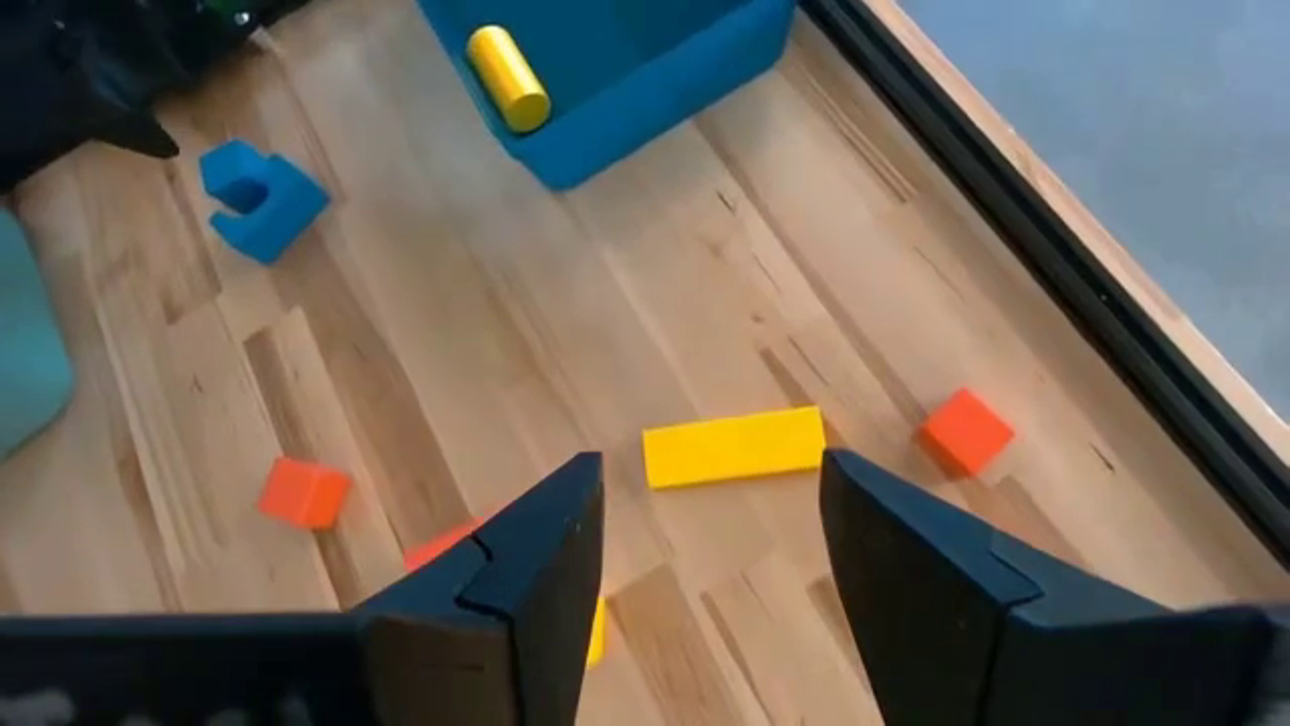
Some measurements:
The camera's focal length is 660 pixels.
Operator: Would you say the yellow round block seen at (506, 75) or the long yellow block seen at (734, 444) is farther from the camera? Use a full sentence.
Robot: For the yellow round block seen at (506, 75) versus the long yellow block seen at (734, 444), the deeper object is the yellow round block.
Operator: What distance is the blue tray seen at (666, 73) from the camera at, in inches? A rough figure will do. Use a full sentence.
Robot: The blue tray seen at (666, 73) has a depth from the camera of 13 in.
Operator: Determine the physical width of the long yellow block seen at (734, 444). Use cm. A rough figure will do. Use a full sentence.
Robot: The physical width of the long yellow block seen at (734, 444) comes out to 3 cm.
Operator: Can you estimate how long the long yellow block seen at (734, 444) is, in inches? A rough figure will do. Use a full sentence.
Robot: The longest side of the long yellow block seen at (734, 444) is approximately 4 in.
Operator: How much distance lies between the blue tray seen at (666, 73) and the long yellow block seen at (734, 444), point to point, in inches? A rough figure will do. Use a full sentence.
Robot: A string stretched from the blue tray seen at (666, 73) to the long yellow block seen at (734, 444) would measure 8 in.
